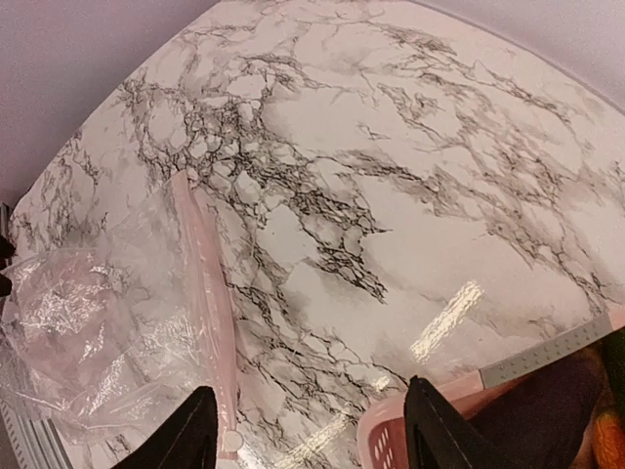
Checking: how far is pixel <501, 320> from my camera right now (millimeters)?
212 mm
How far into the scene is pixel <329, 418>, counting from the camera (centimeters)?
22.1 cm
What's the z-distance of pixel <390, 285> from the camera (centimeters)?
24.7 cm
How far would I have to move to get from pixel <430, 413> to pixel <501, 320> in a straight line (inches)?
6.9 in
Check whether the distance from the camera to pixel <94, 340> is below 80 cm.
yes
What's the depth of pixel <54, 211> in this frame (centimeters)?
41.7 cm
